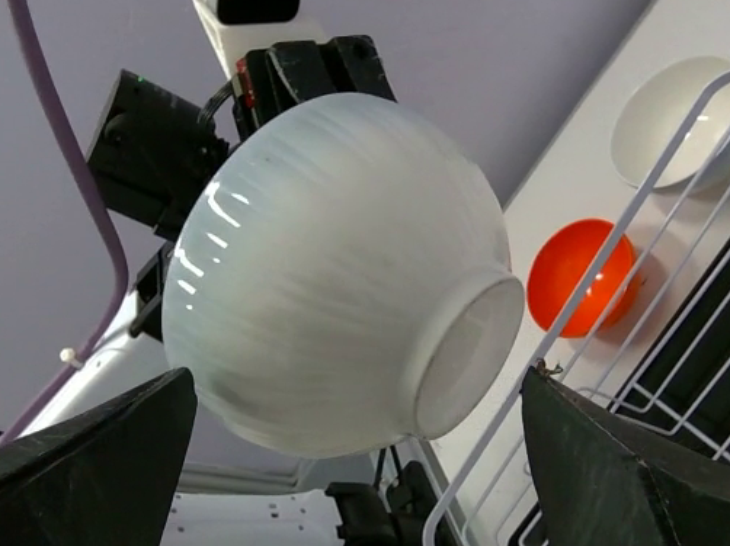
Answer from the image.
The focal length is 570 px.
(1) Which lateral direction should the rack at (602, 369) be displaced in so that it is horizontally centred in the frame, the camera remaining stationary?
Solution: left
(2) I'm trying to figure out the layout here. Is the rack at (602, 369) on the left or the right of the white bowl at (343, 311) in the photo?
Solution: right
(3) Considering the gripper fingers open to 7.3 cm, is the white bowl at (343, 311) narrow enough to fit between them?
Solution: nope
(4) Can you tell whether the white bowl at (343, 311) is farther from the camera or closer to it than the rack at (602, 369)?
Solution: closer
